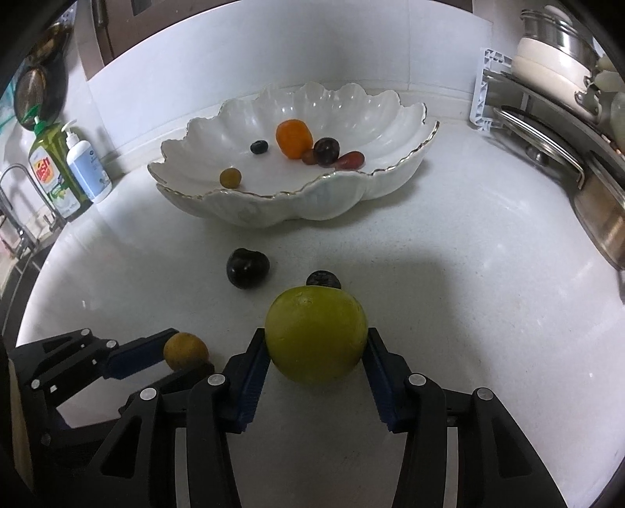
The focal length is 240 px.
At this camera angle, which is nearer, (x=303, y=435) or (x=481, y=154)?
(x=303, y=435)

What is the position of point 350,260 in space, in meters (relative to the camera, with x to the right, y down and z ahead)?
(0.025, -0.006, 0.170)

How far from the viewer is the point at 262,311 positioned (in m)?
0.15

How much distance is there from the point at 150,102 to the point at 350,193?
0.43 meters

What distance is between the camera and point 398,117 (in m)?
0.22

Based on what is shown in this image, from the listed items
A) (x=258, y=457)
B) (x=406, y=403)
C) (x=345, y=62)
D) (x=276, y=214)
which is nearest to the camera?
(x=406, y=403)

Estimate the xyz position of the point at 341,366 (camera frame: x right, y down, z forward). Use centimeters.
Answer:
(1.0, 4.0, 9.3)

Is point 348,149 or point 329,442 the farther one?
point 348,149

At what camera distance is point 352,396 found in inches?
4.62

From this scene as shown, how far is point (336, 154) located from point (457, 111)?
340 millimetres

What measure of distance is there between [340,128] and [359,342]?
0.918 feet

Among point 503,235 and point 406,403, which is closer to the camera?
point 406,403

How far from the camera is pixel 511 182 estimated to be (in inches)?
8.62

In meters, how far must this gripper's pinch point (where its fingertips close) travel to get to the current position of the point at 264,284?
0.06

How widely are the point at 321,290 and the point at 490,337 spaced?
0.394ft

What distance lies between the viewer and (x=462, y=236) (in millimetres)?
174

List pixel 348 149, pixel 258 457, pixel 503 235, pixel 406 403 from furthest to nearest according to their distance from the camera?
pixel 348 149 > pixel 503 235 > pixel 258 457 > pixel 406 403

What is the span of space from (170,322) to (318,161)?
7.82 inches

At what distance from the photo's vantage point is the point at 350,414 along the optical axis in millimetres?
111

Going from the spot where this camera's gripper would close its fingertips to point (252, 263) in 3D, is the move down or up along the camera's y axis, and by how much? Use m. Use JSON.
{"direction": "up", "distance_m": 0.040}

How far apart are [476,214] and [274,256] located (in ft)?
0.62

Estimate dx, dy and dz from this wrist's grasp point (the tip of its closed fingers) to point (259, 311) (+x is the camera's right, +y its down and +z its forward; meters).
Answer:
(-0.039, -0.009, 0.025)

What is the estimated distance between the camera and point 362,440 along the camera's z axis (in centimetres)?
10.1

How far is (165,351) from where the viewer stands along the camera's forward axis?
11.3cm

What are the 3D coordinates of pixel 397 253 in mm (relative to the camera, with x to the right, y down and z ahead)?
(60, -11, 170)

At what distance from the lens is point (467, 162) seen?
0.24 metres

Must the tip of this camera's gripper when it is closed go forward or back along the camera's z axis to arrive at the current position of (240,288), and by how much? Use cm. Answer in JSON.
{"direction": "forward", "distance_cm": 3.7}
